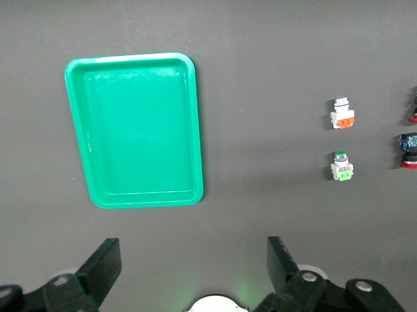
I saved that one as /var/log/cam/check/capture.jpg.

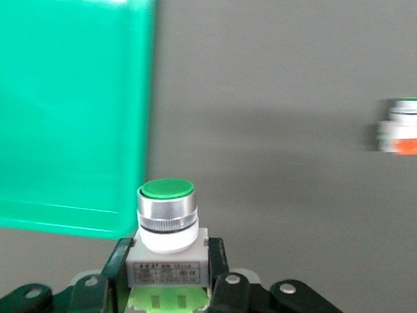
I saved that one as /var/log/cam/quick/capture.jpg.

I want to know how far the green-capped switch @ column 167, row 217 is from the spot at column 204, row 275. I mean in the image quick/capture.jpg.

32 mm.

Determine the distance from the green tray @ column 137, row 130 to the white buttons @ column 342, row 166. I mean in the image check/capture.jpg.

463 mm.

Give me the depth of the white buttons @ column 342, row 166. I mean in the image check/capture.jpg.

558 mm.

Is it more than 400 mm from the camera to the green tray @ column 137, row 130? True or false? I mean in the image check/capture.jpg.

True.

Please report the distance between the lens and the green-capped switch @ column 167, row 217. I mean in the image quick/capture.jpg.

143 mm.

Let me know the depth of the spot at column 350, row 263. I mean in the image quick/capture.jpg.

466 mm.

